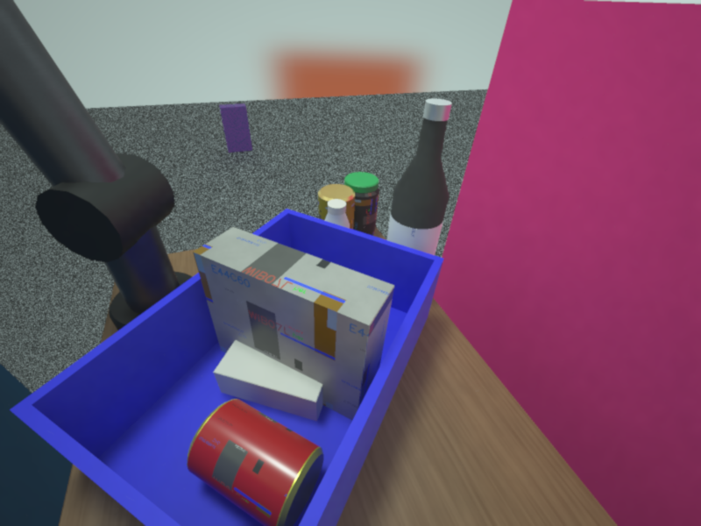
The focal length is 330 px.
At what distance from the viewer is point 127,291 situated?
434 millimetres

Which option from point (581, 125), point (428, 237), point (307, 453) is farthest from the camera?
point (581, 125)

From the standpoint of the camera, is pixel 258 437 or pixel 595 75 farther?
pixel 595 75

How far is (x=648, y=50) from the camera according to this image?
0.422 m

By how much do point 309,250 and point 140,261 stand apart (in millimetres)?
239

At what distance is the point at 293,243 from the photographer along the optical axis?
0.557m

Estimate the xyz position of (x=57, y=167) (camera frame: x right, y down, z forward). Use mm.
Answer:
(-294, -95, 329)

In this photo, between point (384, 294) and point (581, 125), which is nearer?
point (384, 294)

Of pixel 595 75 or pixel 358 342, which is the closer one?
pixel 358 342

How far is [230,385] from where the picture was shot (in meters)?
0.389

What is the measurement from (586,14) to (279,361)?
650 mm

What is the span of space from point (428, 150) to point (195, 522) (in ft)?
1.509

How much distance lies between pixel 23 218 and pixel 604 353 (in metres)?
2.851

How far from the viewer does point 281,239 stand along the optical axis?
1.742ft

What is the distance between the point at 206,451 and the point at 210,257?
0.603 feet

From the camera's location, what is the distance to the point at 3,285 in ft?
5.115

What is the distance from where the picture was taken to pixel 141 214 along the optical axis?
37.7cm

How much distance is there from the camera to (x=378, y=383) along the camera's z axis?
299 millimetres

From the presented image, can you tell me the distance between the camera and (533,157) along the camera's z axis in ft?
1.997

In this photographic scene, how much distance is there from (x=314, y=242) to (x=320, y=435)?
28.0 centimetres

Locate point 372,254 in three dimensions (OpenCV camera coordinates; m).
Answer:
(0.033, -0.012, 0.489)

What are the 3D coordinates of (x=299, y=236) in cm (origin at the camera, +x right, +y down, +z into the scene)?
(-8.4, -4.4, 54.1)

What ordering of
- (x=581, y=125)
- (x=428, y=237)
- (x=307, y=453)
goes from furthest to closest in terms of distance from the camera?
(x=581, y=125) > (x=428, y=237) > (x=307, y=453)
